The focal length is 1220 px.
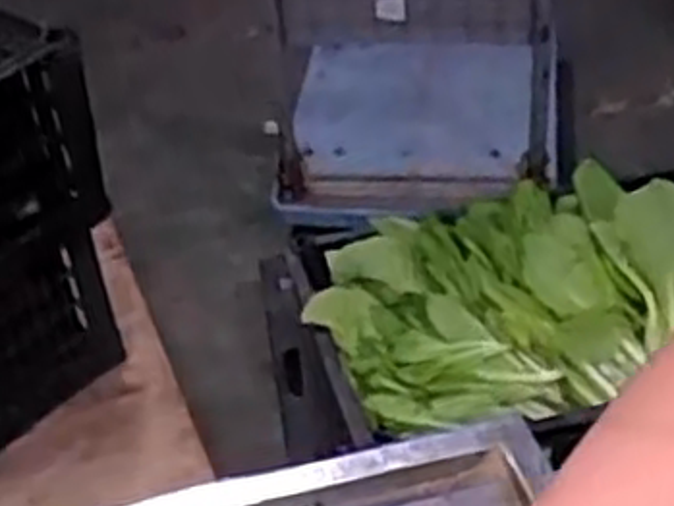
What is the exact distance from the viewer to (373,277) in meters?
1.119

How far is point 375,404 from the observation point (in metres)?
1.043

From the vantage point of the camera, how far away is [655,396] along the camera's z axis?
428 millimetres

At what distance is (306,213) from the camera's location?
71.62 inches

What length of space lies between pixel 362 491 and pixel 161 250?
1.222 metres

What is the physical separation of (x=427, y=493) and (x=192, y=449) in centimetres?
93.8

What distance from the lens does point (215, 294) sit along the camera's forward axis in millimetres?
1843

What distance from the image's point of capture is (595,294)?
1.107 m

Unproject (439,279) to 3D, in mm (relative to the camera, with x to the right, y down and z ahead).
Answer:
(88, 23, 1073)

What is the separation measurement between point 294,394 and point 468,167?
46.5 centimetres

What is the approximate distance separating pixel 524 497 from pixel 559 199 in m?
0.502

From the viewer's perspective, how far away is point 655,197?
111.6 cm

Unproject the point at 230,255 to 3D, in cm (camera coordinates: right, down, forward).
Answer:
(-16.5, 0.4, 187.4)

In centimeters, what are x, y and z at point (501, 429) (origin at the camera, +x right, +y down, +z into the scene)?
(9.1, 9.9, 68.6)

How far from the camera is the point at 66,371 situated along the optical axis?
1.576 metres

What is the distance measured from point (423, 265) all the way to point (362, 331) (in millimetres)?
79

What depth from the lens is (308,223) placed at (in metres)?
1.832
